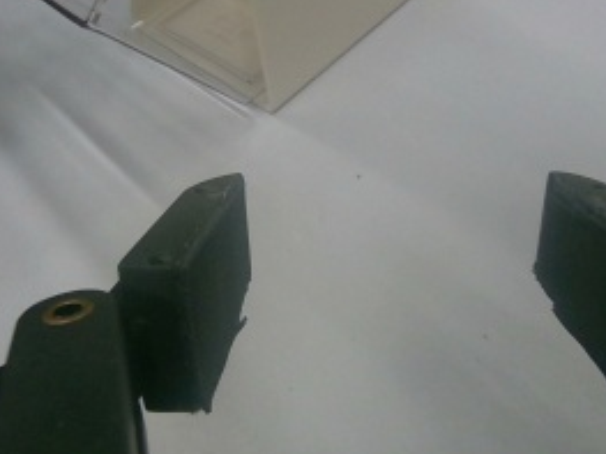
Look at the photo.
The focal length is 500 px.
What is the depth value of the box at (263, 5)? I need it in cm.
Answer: 20.2
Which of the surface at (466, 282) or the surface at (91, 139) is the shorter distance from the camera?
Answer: surface at (466, 282)
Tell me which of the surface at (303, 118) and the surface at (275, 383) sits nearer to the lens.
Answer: surface at (275, 383)
